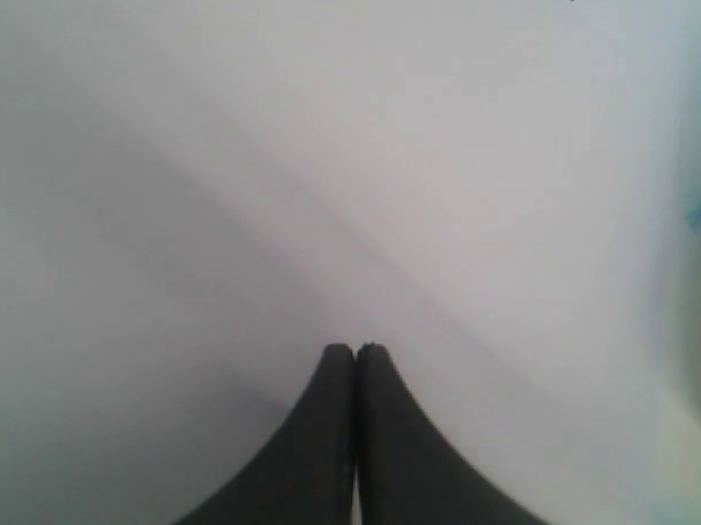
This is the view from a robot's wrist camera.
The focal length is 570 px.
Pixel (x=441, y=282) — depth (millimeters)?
162 millimetres
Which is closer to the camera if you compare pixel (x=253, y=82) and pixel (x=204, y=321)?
pixel (x=204, y=321)
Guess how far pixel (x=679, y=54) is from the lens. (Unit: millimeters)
233 millimetres
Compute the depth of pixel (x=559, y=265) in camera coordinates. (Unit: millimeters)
179 millimetres
